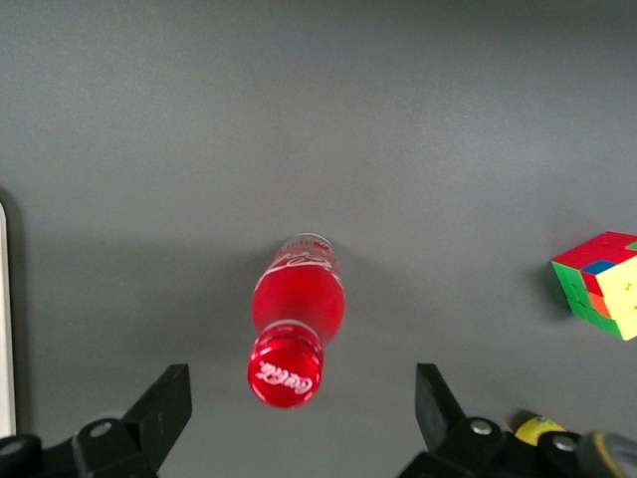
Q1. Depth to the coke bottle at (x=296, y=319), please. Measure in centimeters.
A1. 16.0 cm.

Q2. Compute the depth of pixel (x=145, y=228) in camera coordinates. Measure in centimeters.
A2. Close to 31.4 cm.

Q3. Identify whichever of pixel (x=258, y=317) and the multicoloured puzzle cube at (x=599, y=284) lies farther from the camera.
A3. Probably the multicoloured puzzle cube at (x=599, y=284).

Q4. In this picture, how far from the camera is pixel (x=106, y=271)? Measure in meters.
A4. 0.318 m, roughly.

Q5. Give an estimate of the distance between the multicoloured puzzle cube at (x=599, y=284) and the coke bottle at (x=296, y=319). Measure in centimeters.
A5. Around 24.5 cm, point to point.

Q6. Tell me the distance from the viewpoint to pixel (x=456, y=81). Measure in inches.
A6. Approximately 12.0 in.

